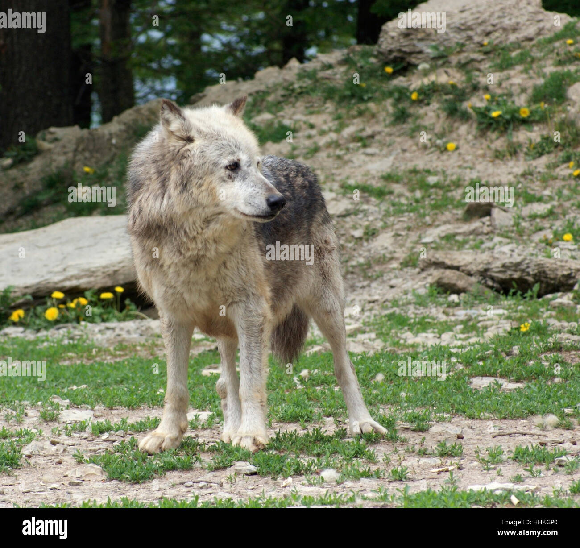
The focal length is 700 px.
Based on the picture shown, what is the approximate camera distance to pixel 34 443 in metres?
4.96

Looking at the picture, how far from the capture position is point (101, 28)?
676 inches

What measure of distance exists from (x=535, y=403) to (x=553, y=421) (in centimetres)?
42

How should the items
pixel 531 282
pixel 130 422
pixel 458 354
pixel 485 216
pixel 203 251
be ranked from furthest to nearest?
pixel 485 216 → pixel 531 282 → pixel 458 354 → pixel 130 422 → pixel 203 251

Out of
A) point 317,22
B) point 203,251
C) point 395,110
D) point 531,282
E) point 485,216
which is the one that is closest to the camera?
point 203,251

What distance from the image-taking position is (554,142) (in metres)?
11.9

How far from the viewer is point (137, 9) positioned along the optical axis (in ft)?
60.7

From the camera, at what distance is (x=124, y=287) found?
33.9 ft

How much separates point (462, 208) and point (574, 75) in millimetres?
3472

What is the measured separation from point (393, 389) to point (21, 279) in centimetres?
615

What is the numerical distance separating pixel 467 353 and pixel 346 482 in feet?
11.2

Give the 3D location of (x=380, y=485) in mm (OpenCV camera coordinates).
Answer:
(516, 1200, 3977)

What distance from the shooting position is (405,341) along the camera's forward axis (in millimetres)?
8211

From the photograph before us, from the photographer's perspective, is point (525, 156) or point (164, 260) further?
point (525, 156)

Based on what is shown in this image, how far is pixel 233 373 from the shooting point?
5570mm

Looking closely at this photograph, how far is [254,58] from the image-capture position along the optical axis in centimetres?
1861

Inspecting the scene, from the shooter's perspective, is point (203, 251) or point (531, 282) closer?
point (203, 251)

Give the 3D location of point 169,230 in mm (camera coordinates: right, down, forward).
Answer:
(-829, -296, 4809)

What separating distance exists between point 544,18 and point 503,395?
10872mm

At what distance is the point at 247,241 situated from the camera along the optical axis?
499 cm

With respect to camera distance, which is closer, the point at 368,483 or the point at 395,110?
the point at 368,483

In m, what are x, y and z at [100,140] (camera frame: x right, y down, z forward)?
(-4.15, -2.92, 15.32)

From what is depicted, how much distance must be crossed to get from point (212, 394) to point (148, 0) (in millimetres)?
14813
